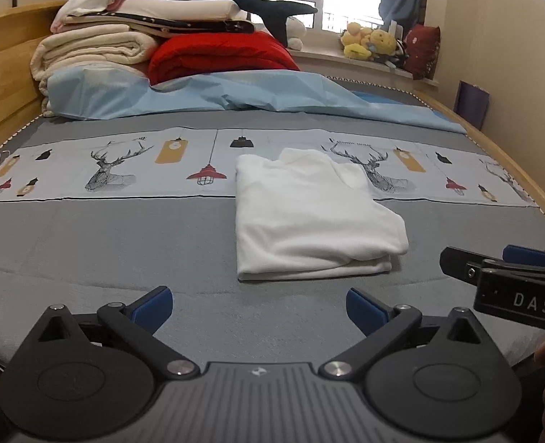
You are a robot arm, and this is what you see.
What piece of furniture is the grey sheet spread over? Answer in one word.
Bed

Let me know the depth of the grey bedsheet at (106, 243).
36.3 centimetres.

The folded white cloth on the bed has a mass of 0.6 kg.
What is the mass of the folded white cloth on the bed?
The folded white cloth has a mass of 0.6 kg.

Depth of the point at (129, 332) from the viewer?
7.1 centimetres.

The point at (309, 96) — depth?
83.6 centimetres.

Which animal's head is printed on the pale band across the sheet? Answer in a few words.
A deer with antlers

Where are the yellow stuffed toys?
The yellow stuffed toys are on the window ledge at the back, behind the bed.

